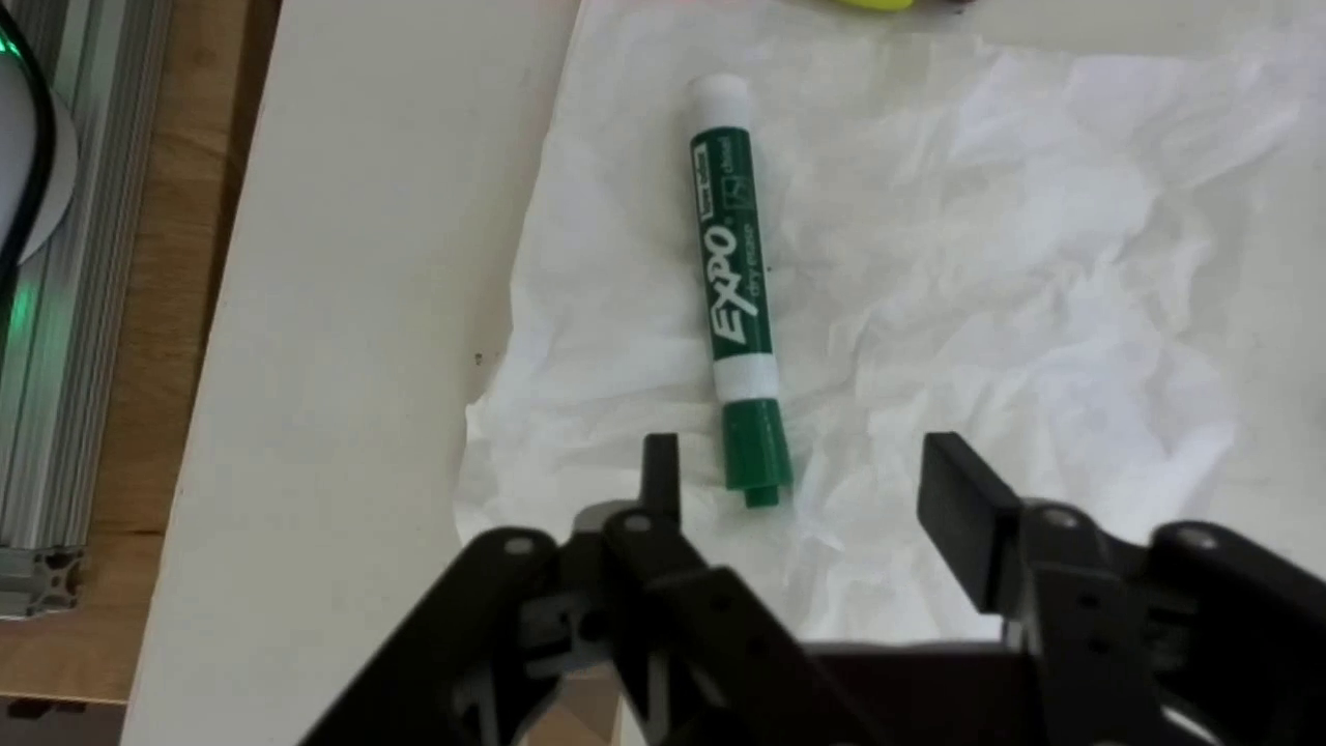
What is the real-world size of the marker at its longest in centimetres? Answer in JSON.
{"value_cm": 11.8}
Measure the width of the marker from the image. Report lengths in centimetres. Answer in JSON.
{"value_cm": 1.6}
What's the depth of the marker in this frame in centimetres? Answer in JSON.
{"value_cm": 19.8}
